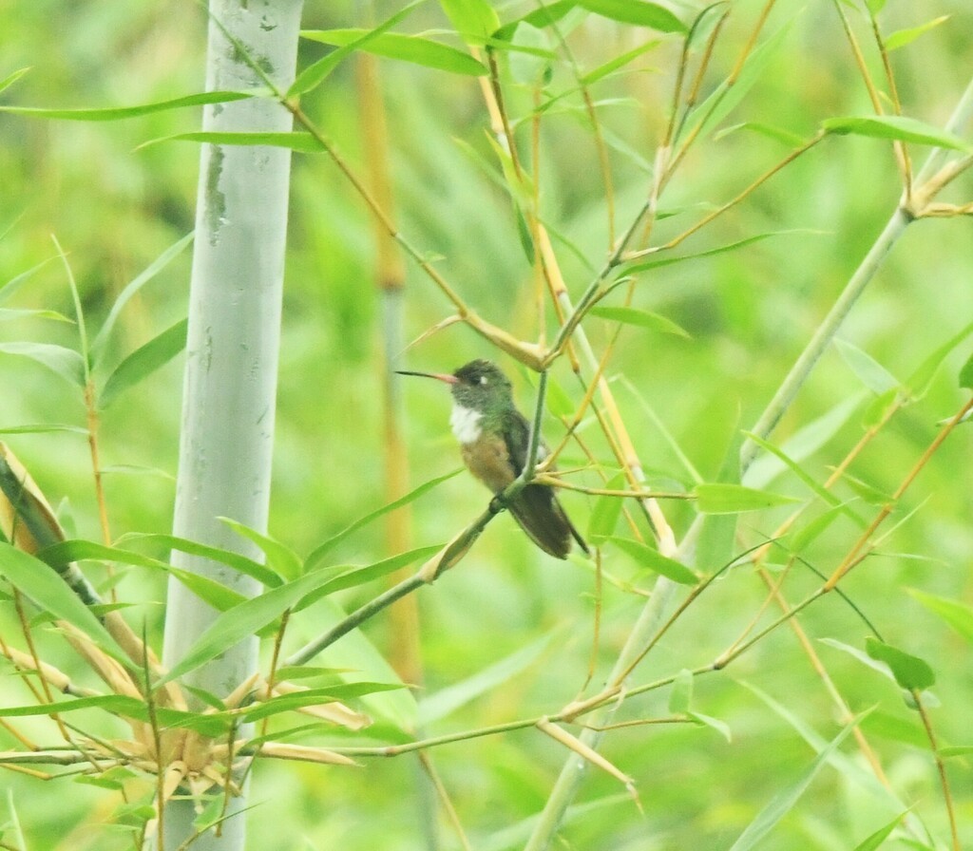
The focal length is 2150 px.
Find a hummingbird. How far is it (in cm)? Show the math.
Location: (504, 451)
Edge pixels: (457, 369), (564, 557)
Size in pixels = √((564 - 457)² + (557 - 369)²) = 216 px
Actual size ≈ 7.2 cm
Depth = focal length × actual size / size in pixels = 2150 × 7.2 / 216 = 71.7 cm
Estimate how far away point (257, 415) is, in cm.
46.0
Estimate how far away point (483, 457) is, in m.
0.714
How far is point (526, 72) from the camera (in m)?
0.463
